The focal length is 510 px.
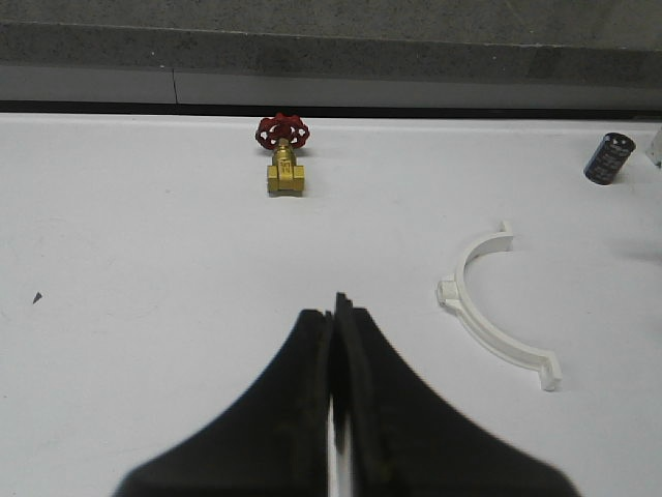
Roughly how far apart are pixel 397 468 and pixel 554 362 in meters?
0.339

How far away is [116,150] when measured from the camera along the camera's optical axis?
1.609ft

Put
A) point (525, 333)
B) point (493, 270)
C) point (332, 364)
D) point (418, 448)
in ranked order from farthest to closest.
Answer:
point (493, 270)
point (525, 333)
point (332, 364)
point (418, 448)

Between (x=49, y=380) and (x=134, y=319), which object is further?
(x=134, y=319)

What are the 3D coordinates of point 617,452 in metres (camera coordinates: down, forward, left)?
(0.150, 0.336, -0.188)

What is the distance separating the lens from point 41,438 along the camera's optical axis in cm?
30.8

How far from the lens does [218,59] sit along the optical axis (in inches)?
19.39

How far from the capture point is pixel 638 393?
1.204ft

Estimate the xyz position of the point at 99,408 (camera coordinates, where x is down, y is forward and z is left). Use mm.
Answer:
(116, 324, 147)

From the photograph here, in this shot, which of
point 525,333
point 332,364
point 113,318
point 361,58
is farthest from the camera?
point 361,58

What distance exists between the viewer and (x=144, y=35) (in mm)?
465

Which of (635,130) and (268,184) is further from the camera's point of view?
(635,130)

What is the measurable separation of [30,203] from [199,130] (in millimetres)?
168

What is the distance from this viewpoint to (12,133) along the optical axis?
19.39 inches

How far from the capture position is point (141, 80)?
50.8cm

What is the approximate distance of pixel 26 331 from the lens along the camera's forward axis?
1.164 feet

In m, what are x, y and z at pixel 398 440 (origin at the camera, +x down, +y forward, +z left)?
(0.029, 0.068, -0.009)

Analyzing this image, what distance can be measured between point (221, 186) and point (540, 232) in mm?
298

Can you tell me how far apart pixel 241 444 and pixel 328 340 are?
43 mm

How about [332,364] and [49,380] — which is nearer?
[332,364]

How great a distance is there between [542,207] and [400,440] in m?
0.471

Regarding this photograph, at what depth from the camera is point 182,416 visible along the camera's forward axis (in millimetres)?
326

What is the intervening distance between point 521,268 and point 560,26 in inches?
11.20
